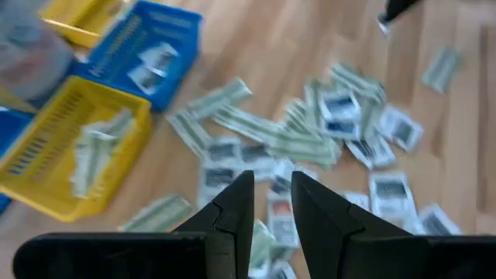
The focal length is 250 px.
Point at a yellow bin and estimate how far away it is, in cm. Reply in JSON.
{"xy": [36, 165], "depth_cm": 29.8}
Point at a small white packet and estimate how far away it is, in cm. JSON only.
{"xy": [398, 128], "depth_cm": 33.8}
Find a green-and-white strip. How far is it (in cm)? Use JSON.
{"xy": [228, 95], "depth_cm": 36.5}
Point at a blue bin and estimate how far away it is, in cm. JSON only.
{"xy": [156, 23], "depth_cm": 39.3}
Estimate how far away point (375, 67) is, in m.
0.38
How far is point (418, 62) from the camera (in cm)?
38.6
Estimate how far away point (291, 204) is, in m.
0.30
